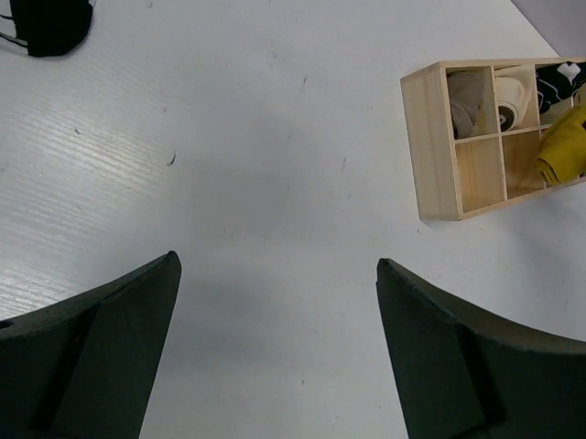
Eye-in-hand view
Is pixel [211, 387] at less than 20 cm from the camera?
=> nope
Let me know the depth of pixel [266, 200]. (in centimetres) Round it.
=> 33 cm
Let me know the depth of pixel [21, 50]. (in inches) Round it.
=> 10 in
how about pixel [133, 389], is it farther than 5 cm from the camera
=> yep
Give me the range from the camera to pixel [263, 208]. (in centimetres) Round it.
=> 33 cm
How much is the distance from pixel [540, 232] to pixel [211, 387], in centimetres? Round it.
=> 50 cm
